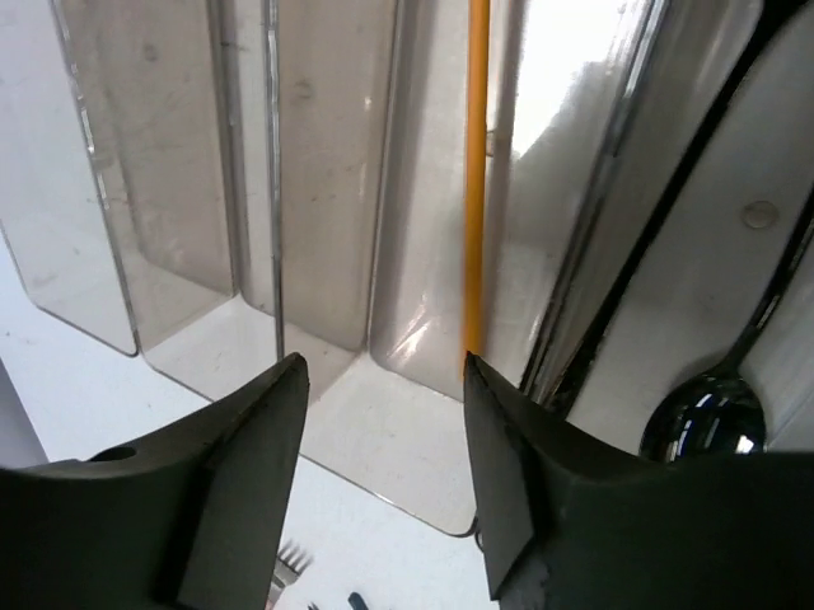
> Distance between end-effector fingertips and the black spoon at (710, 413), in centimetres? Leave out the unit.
10.0
